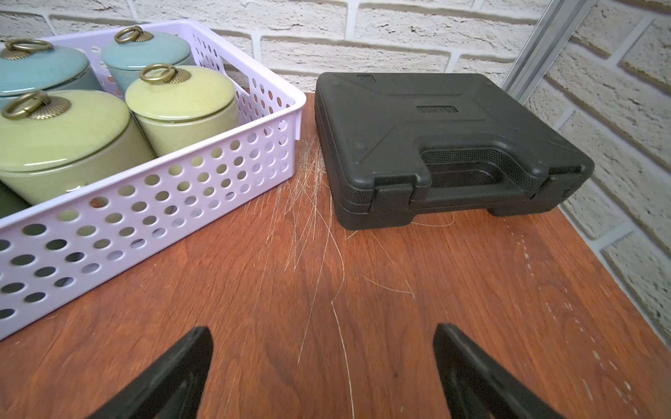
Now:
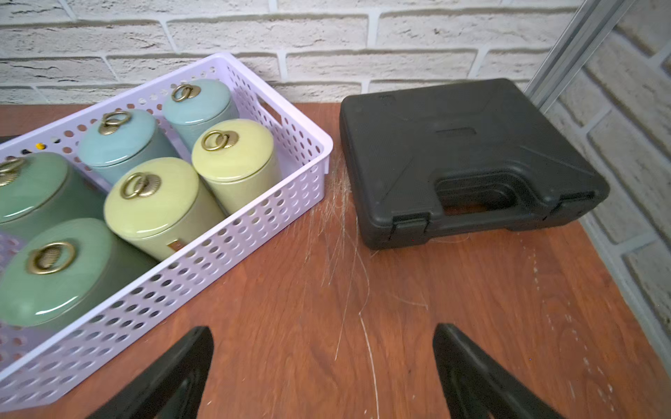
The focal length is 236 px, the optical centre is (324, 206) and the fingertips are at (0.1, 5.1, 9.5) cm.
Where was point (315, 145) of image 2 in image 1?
[286, 103]
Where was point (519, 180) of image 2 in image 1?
[505, 155]
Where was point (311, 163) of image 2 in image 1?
[280, 113]
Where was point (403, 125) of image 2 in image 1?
[383, 97]
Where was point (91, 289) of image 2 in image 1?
out of view
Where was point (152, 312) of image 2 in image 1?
[29, 294]
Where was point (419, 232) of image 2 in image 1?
[404, 201]
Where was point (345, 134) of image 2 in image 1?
[321, 107]
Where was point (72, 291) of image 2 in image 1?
out of view
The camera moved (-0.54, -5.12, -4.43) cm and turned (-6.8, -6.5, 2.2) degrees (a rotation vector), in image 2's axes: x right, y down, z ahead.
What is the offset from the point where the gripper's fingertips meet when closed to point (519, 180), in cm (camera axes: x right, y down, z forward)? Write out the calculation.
In image 1: (505, 155)
Lens distortion: small
Corrected for the turn = (505, 155) rotated by (6.8, 6.5, -2.2) degrees = (557, 109)
Disparity in y = 109 - 180 = -71 px
Pixels from centre = 109 - 206 = -97 px
Depth = (focal length × move down - pixels from centre × move ahead) / disparity = (236 × (-5.12) - (-97) × (-4.43)) / (-71) = (-1208.32 - 429.71) / (-71) = -1638.03 / (-71) = 23.1 cm
Right of the camera = (x - centre x) × depth / focal length = (519 - 324) × 23.1 / 236 = 19.1 cm
Down from the camera = (y - centre y) × depth / focal length = (180 - 206) × 23.1 / 236 = -2.5 cm
From the fingertips = (right, down, depth) - fingertips = (19.1, -2.5, 23.1) - (0.1, 5.1, 9.5) = (19.0, -7.6, 13.6) cm
Between the fingers? no
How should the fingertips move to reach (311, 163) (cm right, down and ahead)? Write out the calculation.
In image 1: (280, 113)
Lens distortion: small
Corrected for the turn = (280, 113) rotated by (6.8, 6.5, -2.2) degrees = (301, 82)
Disparity in y = 82 - 163 = -81 px
Pixels from centre = 82 - 206 = -124 px
Depth = (focal length × move down - pixels from centre × move ahead) / disparity = (236 × (-5.12) - (-124) × (-4.43)) / (-81) = (-1208.32 - 549.32) / (-81) = -1757.64 / (-81) = 21.7 cm
Right of the camera ≈ -1.2 cm
Down from the camera ≈ -3.6 cm
From the fingertips = (right, down, depth) - fingertips = (-1.2, -3.6, 21.7) - (0.1, 5.1, 9.5) = (-1.3, -8.7, 12.2) cm
Between the fingers? no
